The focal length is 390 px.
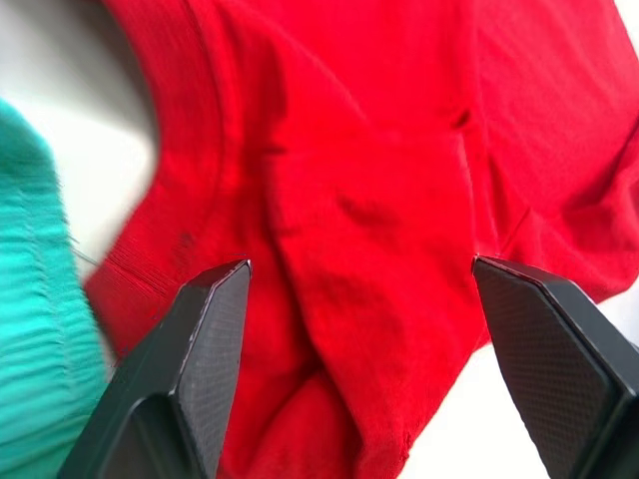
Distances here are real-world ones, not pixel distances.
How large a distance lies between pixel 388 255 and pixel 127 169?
0.084m

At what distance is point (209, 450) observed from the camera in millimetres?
66

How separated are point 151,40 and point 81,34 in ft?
0.057

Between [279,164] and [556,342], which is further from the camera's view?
[279,164]

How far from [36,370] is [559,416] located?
10.1cm

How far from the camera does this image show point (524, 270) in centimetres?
8.3

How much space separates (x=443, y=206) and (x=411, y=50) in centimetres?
7.4

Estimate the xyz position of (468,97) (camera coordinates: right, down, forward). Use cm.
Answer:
(6.6, -6.3, 17.4)

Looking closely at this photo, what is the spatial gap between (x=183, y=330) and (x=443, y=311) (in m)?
0.097

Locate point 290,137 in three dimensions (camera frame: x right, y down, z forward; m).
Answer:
(-0.009, -0.031, 0.121)

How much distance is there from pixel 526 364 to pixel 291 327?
0.210ft

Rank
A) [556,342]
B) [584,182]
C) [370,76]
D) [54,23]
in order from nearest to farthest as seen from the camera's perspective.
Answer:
[556,342]
[54,23]
[370,76]
[584,182]

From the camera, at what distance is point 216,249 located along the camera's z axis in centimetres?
11.0

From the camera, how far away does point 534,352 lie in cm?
7.3

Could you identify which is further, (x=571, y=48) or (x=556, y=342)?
(x=571, y=48)

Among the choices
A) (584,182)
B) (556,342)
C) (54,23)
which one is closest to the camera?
(556,342)

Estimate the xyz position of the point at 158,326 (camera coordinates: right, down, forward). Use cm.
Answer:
(-2.7, 1.5, 6.5)

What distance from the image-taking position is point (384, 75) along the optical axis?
6.27 inches

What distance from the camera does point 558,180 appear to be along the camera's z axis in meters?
0.220

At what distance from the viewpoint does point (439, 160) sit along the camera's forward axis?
0.150m

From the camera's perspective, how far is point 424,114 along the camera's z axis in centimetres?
16.4

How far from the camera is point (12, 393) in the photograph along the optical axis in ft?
0.254

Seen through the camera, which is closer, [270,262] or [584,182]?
[270,262]
